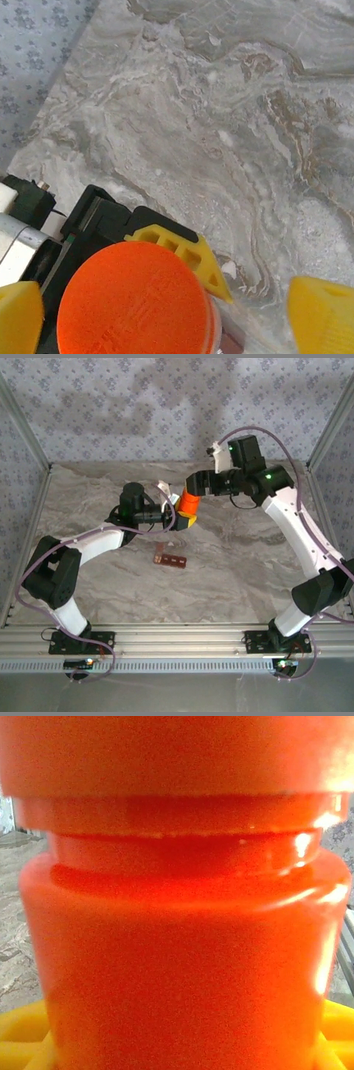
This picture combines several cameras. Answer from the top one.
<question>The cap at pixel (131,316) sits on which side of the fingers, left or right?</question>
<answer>Should be left.</answer>
